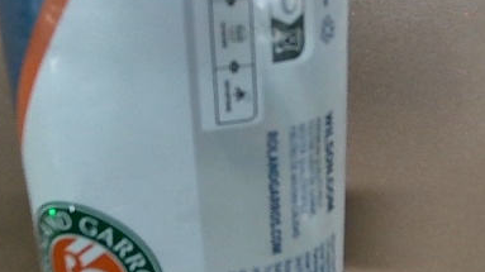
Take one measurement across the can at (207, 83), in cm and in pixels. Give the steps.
Physical size: about 6.0 cm
Opposite edges: (12, 83), (346, 83)
Size in pixels = 346 - 12 = 334 px
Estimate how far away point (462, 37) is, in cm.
14.1
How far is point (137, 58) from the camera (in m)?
0.079
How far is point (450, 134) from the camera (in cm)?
14.9
